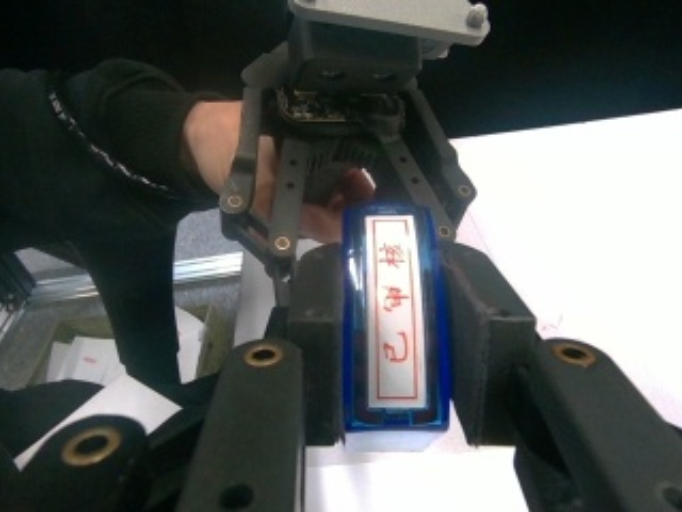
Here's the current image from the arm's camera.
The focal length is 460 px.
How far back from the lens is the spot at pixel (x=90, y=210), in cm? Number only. 28.1
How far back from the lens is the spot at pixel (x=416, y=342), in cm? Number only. 8.5
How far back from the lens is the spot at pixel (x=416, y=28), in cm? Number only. 13.9
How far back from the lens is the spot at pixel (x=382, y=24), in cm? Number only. 13.8
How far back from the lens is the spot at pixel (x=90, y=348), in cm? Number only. 117.6
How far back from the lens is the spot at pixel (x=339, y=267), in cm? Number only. 9.3
